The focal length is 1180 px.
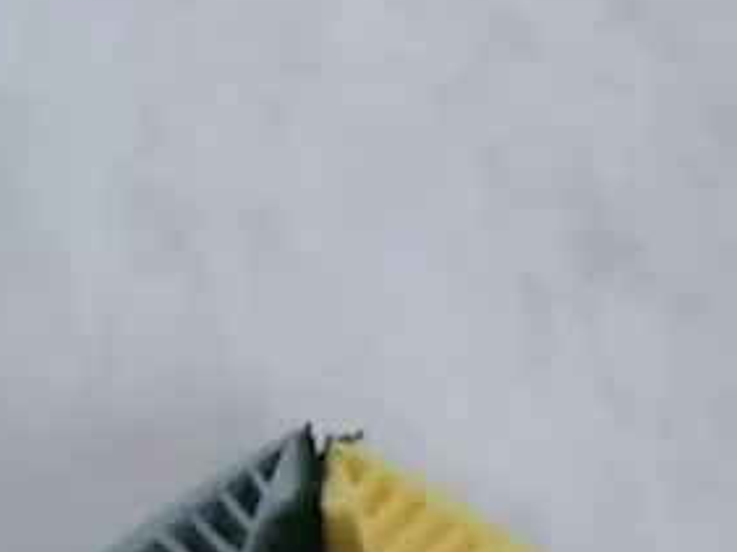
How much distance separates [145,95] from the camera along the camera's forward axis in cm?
18.9

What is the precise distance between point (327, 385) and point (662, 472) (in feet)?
0.16

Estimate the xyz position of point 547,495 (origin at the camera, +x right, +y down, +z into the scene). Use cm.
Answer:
(2.5, 3.0, 16.4)

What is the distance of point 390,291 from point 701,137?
53 millimetres

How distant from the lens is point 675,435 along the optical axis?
165 mm

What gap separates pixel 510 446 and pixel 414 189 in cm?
4.1

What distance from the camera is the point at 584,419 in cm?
16.7

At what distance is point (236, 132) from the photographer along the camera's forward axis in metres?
0.18

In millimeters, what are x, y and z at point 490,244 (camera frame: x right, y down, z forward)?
(18, -5, 176)

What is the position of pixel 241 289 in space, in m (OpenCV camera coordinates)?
(-0.019, 0.002, 0.177)

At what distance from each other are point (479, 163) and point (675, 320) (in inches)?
1.48

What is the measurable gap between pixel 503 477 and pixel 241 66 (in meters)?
0.08

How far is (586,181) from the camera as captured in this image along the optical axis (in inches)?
7.01

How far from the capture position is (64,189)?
0.604 ft

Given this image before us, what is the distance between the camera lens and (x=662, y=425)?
16.6cm

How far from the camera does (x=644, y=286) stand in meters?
0.17

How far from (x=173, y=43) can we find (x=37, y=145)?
27 millimetres

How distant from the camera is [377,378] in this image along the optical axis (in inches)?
6.71
